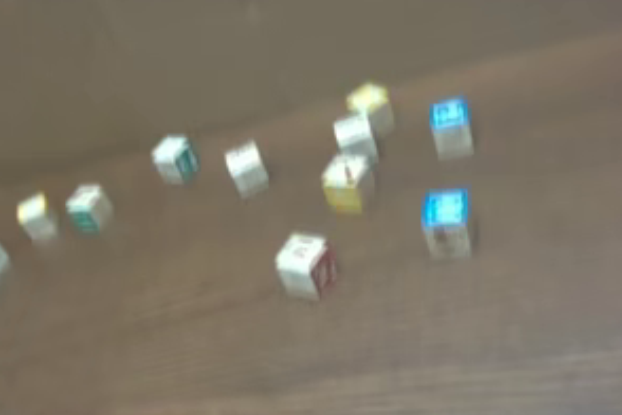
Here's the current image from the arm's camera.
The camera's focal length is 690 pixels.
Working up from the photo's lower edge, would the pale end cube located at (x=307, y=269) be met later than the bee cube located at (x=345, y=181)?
no
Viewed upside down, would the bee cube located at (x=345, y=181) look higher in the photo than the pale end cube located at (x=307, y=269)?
no
